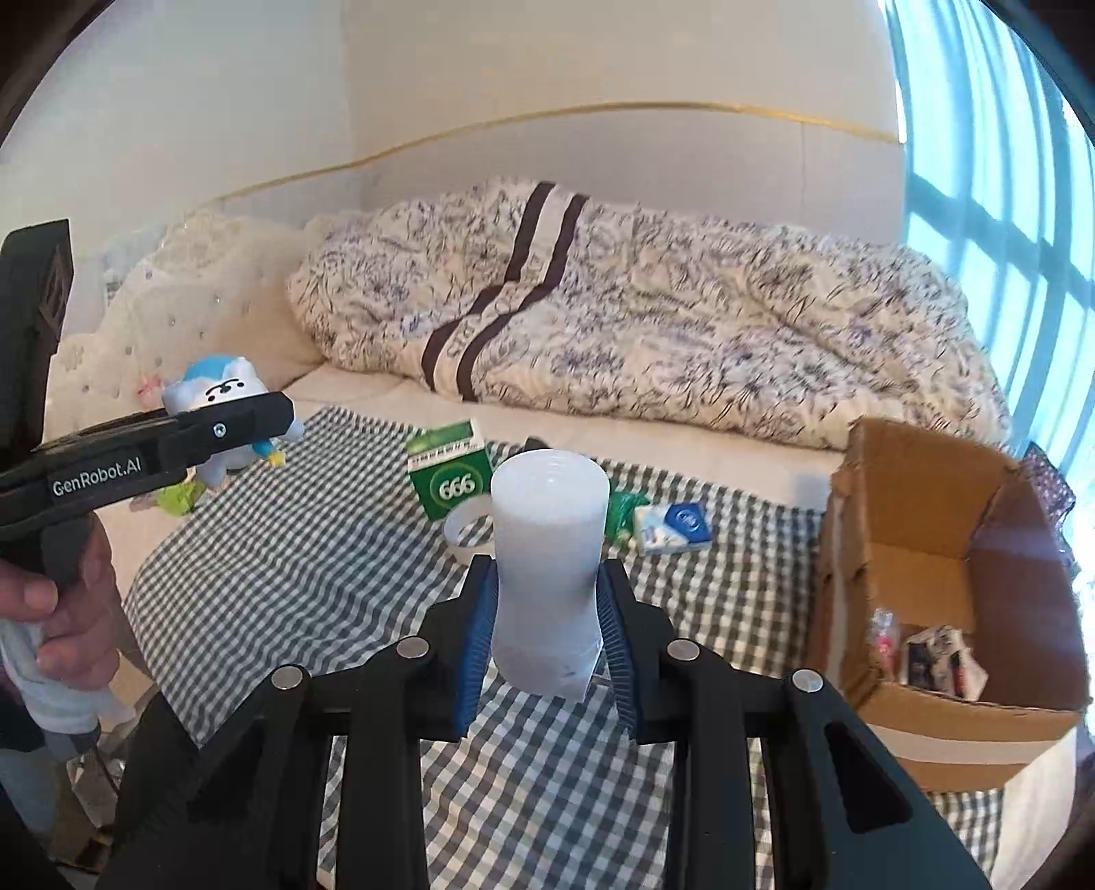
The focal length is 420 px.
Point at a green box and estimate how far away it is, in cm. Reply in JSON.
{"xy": [446, 461], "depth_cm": 45.2}
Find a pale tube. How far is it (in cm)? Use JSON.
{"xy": [549, 496], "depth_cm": 10.9}
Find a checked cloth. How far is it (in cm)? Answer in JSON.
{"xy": [317, 561], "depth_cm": 44.5}
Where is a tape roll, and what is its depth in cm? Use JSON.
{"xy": [473, 508], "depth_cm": 47.5}
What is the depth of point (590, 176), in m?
1.109
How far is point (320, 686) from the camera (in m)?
0.066
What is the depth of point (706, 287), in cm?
74.9
